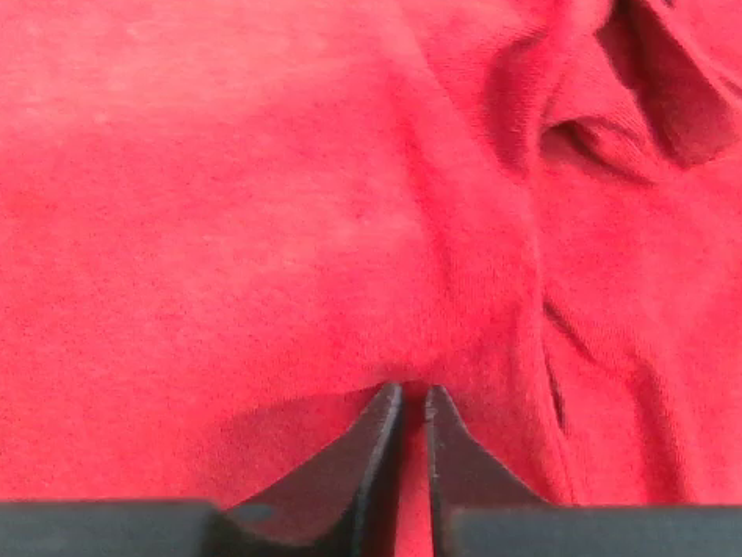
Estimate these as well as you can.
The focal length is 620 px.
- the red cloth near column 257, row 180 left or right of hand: left
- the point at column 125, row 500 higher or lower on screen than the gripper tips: lower
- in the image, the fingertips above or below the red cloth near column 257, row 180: below
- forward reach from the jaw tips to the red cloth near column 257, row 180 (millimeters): 26
